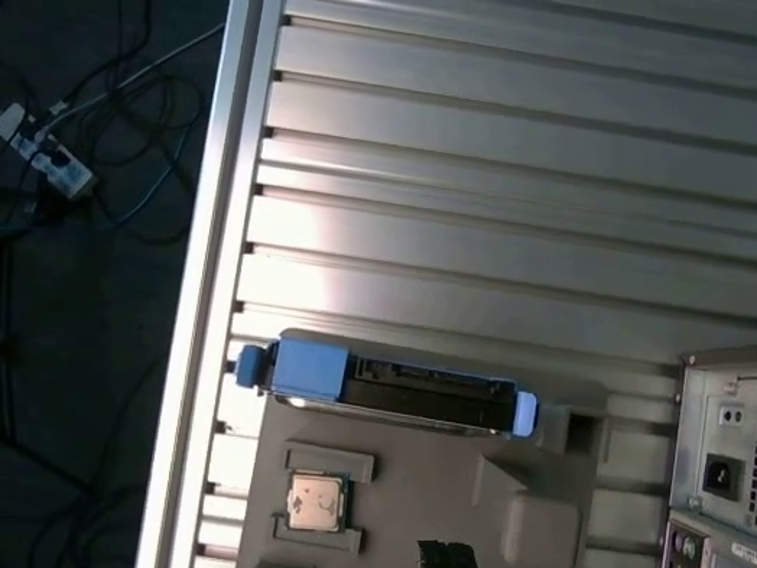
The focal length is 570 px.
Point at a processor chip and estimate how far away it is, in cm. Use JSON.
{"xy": [317, 495], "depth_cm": 35.1}
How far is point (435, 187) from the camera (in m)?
0.38
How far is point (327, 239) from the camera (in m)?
0.38
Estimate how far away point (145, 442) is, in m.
1.17
